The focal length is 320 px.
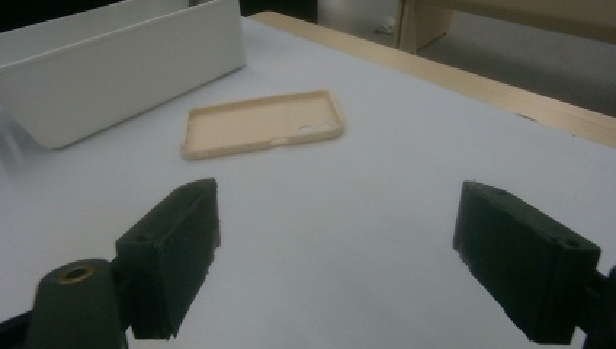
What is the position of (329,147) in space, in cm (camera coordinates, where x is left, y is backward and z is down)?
(-2.2, -31.5, -2.7)

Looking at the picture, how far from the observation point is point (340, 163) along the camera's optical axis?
0.298 metres

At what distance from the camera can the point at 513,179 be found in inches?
10.62

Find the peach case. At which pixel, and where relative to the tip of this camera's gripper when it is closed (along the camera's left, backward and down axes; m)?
[262,124], offset (0.058, -0.233, -0.061)

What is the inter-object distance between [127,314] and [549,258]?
3.45 inches

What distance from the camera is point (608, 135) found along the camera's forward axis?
33.0cm

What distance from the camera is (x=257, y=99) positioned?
1.207 ft

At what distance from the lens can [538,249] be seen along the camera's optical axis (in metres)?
0.068

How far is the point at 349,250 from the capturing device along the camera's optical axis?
232mm

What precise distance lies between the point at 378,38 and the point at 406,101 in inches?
80.03

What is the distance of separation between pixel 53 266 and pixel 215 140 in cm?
17.0

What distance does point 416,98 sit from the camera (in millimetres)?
369

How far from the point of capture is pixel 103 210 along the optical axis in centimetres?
27.3

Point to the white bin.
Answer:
(124, 66)

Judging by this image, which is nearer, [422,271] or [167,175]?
[422,271]

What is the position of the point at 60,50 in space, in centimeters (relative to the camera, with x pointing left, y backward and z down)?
(22.8, -29.0, -11.5)

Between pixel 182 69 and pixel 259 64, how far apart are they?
0.111 m

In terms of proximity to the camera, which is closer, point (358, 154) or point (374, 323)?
point (374, 323)

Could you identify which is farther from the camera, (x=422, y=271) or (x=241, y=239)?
(x=241, y=239)
